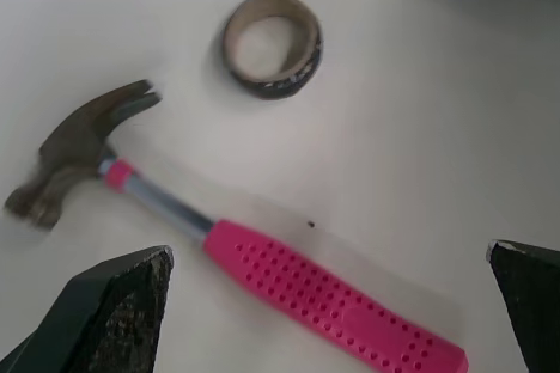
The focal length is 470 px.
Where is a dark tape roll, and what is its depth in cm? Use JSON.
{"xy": [269, 4], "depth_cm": 19.4}
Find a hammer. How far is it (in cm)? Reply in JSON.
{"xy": [413, 356], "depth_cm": 16.0}
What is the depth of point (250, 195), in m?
0.19
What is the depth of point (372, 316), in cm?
16.5
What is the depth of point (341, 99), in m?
0.19
